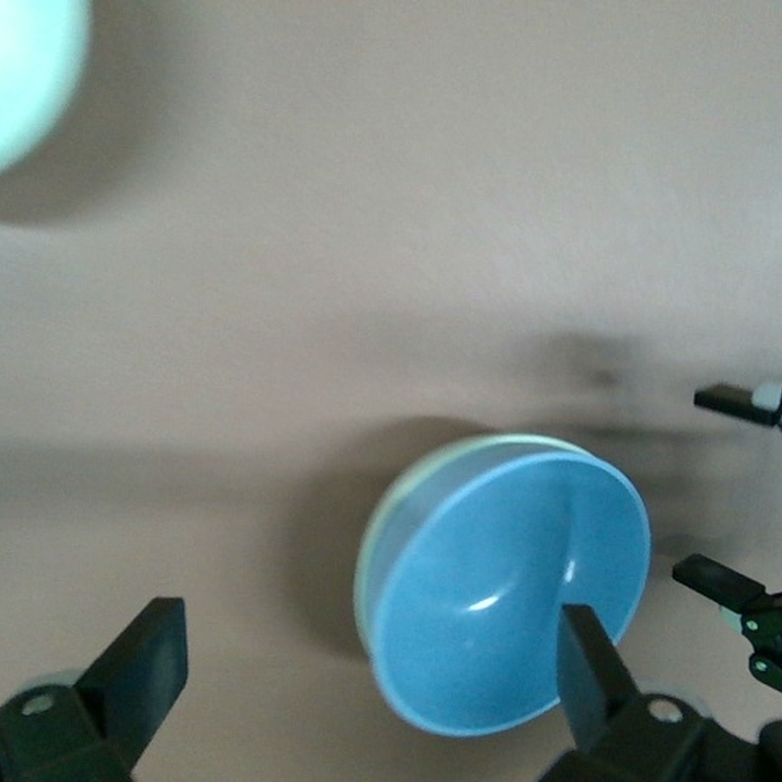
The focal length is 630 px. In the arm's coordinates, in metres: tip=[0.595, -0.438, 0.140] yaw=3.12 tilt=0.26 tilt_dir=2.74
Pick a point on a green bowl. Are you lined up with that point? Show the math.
Green bowl: at (369, 562)
Spot straight below the gripper: (319, 478)
Gap right in the picture ~ 0.013 m
Gap up in the picture ~ -0.019 m
Picture right, in the arm's axes = (cos(yaw), sin(yaw)) = (cos(3.12), sin(3.12)) = (-1.000, 0.022)
Picture up, in the arm's axes = (-sin(yaw), cos(yaw)) = (-0.022, -1.000)
Move = gap right * picture right + gap up * picture up = 0.013 * (-1.000, 0.022) + (-0.019) * (-0.022, -1.000) = (-0.013, 0.019) m
Goal = tip + move = (0.595, -0.438) + (-0.013, 0.019) = (0.582, -0.419) m
Distance to move = sqrt((-0.013)**2 + 0.019**2) = 0.023 m
Lined up (within 0.02 m)? 0.023 >= 0.02, so no
